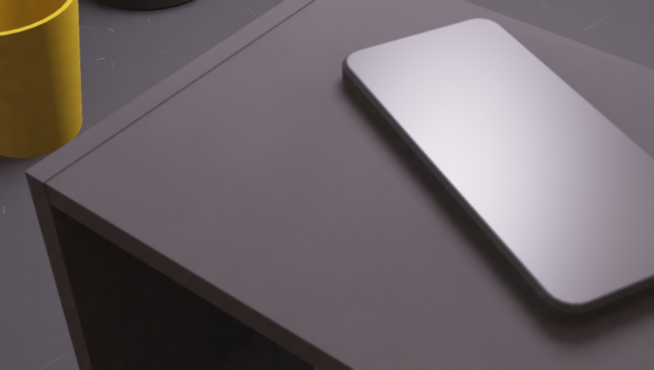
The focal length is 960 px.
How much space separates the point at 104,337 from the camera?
376 mm

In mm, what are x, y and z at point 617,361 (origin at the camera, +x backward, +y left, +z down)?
(-260, -78, 47)

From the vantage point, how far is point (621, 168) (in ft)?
1.01

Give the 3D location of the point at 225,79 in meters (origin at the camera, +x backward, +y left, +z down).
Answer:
(-0.358, 0.038, -0.039)

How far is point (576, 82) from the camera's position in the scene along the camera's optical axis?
356mm

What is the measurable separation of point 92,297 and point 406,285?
0.448ft

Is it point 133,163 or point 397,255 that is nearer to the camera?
point 397,255

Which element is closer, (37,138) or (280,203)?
(280,203)

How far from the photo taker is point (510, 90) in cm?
33.8

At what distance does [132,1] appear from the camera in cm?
71.4

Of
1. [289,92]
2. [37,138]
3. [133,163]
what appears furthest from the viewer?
[37,138]

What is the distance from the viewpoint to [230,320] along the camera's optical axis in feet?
1.49

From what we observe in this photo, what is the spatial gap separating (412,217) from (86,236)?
0.12 m

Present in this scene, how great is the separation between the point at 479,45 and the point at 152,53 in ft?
1.22

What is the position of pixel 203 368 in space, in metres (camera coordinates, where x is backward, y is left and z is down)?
(-0.451, 0.058, 0.086)

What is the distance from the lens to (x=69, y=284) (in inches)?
13.63

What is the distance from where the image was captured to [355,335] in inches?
10.49

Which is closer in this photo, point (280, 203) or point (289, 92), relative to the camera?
point (280, 203)

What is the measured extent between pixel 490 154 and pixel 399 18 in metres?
0.10

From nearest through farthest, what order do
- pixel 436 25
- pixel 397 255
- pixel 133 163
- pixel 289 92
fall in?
pixel 397 255 < pixel 133 163 < pixel 289 92 < pixel 436 25

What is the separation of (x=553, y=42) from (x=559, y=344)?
152 millimetres

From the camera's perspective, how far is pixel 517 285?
280 millimetres

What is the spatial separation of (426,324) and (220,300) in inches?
2.40
